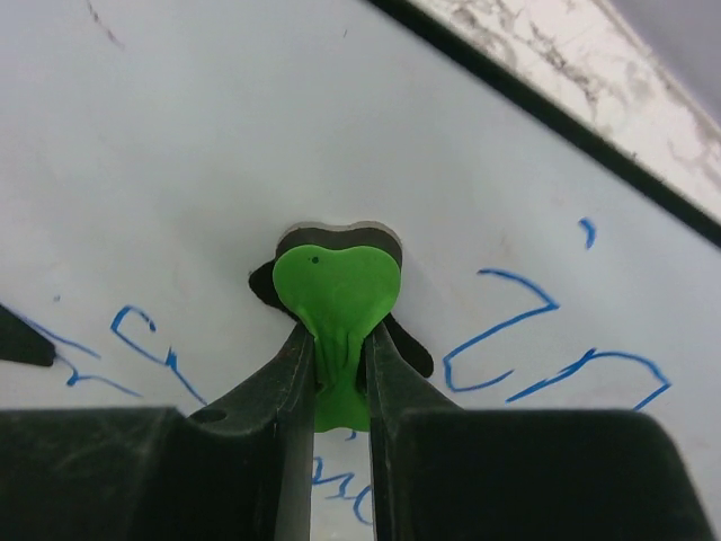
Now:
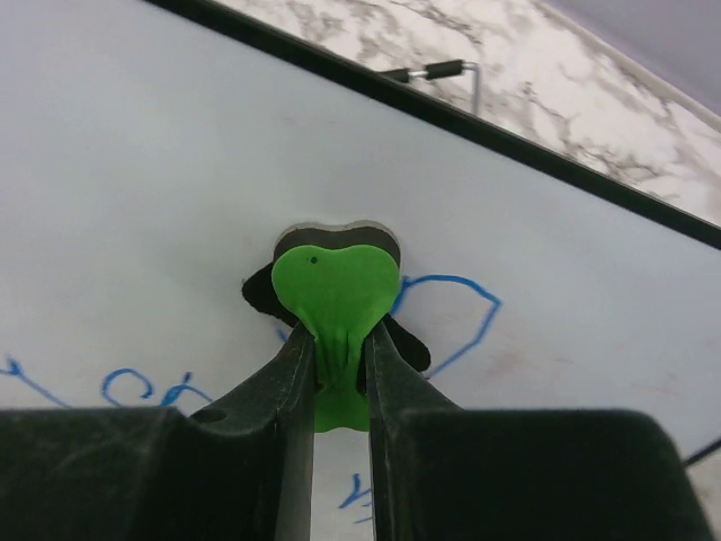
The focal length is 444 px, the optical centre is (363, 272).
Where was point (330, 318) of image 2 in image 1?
moved
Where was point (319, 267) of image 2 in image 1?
moved
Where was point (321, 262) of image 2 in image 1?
moved
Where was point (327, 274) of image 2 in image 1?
moved
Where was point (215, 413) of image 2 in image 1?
on the gripper
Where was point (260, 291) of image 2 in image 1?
moved
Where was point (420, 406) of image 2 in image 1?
on the gripper
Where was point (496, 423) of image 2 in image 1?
on the gripper
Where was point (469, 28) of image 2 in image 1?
[587, 82]
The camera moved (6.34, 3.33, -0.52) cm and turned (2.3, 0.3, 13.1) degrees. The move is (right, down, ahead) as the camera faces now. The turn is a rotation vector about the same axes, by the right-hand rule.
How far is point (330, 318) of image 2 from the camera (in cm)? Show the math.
Same point in image 1: it moved, so can't triangulate
Depth by eye ≈ 12.6 cm
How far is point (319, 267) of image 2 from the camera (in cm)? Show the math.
Same point in image 1: it moved, so can't triangulate
Depth by eye ≈ 11.9 cm
